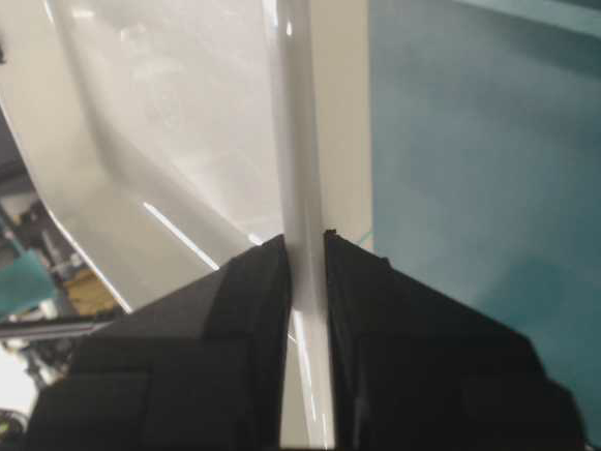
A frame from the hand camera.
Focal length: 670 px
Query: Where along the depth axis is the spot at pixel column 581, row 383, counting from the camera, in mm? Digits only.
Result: 458
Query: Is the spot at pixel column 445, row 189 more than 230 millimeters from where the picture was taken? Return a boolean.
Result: true
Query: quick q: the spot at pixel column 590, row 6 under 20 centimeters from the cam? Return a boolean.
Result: false
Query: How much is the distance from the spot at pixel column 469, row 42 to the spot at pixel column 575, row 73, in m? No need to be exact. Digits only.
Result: 0.07
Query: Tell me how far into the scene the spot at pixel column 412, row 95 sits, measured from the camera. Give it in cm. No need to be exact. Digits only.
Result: 45
